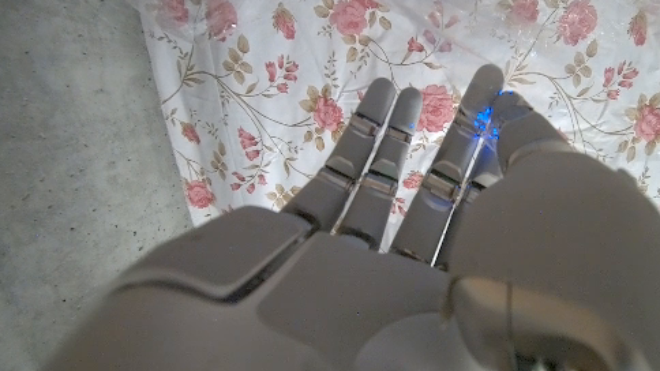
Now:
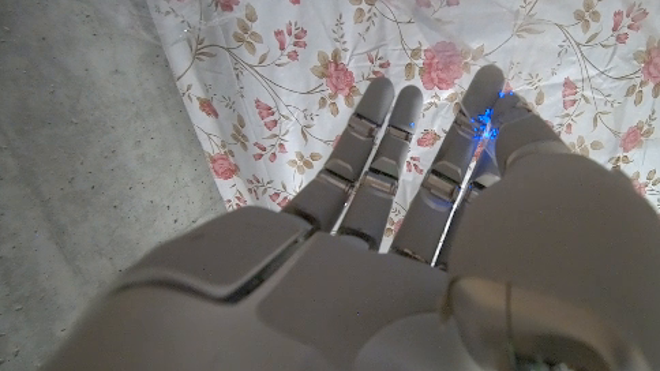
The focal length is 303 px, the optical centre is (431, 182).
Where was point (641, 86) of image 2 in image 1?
[634, 142]
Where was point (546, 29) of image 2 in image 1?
[537, 80]
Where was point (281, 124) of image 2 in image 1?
[263, 155]
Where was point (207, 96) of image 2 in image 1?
[191, 121]
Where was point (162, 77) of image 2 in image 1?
[151, 99]
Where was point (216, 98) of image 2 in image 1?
[199, 124]
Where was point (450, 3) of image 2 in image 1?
[443, 49]
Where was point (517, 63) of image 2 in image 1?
hidden
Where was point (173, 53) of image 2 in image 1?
[162, 76]
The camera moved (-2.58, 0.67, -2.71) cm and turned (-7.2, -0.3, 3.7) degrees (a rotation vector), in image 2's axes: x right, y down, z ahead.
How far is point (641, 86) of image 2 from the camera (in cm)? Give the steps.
Same point in image 1: (634, 142)
Lens distortion: small, but non-square pixels can throw off triangulation
Estimated depth ≈ 56.6 cm
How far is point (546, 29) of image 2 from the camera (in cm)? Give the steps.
Same point in image 1: (537, 80)
Lens distortion: small, but non-square pixels can throw off triangulation
Estimated depth ≈ 53.8 cm
